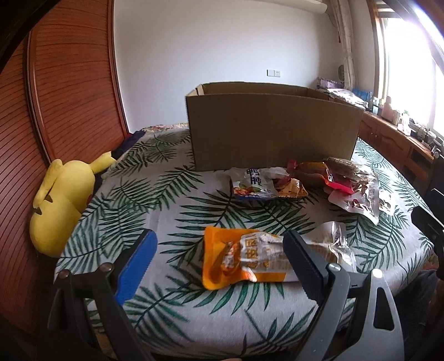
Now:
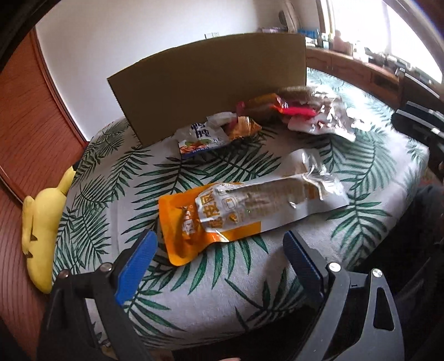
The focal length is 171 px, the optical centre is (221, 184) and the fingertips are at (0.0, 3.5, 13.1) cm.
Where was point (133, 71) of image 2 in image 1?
[210, 99]
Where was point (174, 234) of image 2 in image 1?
[212, 262]
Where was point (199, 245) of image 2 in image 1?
[233, 278]
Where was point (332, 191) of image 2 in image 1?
[346, 263]
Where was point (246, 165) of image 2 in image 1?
[285, 221]
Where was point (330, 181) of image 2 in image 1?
[347, 254]
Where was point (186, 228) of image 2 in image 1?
[226, 262]
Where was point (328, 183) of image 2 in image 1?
[345, 255]
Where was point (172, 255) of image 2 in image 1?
[206, 280]
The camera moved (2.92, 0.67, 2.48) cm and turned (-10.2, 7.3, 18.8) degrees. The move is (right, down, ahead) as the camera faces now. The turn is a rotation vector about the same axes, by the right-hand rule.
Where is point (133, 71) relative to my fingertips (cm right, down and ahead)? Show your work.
Same point in image 1: (210, 99)
Lens distortion: too large to triangulate
Depth ≈ 15.4 cm
Right of the camera ≈ -10.8 cm
Down from the camera ≈ -13.8 cm
Offset = (right, down, depth) − fingertips = (-10.8, -13.8, 15.4) − (0.0, 3.5, 13.1) = (-10.8, -17.3, 2.3) cm
Is that point where the fingertips would close? no
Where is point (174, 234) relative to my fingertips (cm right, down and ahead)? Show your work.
Same point in image 1: (212, 262)
Lens distortion: too large to triangulate
Depth ≈ 12.2 cm
Right of the camera ≈ -3.5 cm
Down from the camera ≈ 3.8 cm
Offset = (right, down, depth) − fingertips = (-3.5, 3.8, 12.2) − (0.0, 3.5, 13.1) = (-3.5, 0.3, -0.9) cm
Is that point where the fingertips would close? maybe
